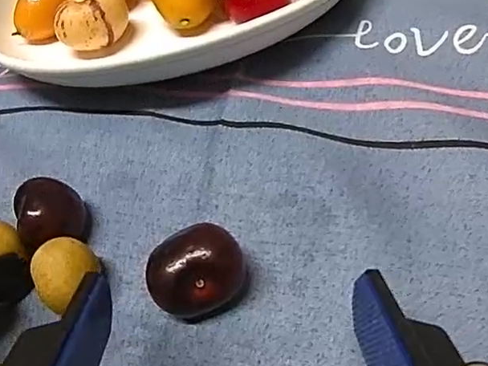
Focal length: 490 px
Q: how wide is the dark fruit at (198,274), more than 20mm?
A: yes
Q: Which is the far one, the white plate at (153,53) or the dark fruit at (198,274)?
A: white plate
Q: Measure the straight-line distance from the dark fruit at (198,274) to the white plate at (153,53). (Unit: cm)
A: 9.9
